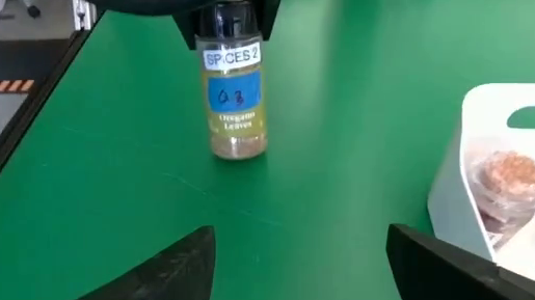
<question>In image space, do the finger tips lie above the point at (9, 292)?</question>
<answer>Yes.</answer>
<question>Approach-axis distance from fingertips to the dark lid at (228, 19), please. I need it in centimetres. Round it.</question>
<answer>Still 12 centimetres.</answer>
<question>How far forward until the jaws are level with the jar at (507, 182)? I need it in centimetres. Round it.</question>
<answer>Approx. 7 centimetres.</answer>
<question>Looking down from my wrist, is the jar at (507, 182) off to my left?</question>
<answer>no</answer>
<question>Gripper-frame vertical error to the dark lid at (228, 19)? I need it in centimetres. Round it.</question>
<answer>For the arm to point straight at the dark lid at (228, 19), its up/down shift in the gripper's frame is 8 centimetres up.</answer>
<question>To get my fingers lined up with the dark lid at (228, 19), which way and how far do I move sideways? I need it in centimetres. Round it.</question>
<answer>For the dark lid at (228, 19): 3 centimetres to the left.</answer>
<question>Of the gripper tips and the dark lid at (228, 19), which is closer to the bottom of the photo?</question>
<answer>The gripper tips are nearer the bottom of the photo than the dark lid at (228, 19).</answer>
